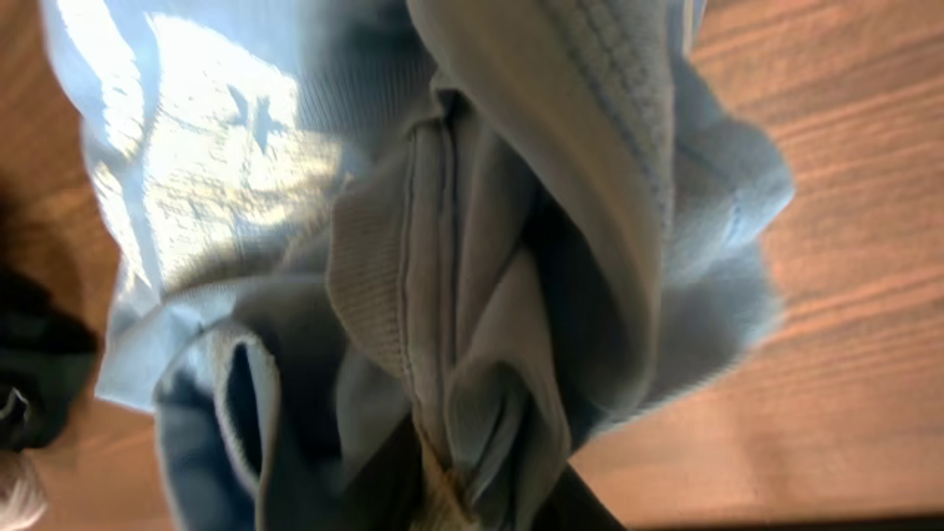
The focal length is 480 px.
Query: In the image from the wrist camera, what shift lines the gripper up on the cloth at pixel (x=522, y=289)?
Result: Go 1.0 cm to the right and 3.1 cm up.
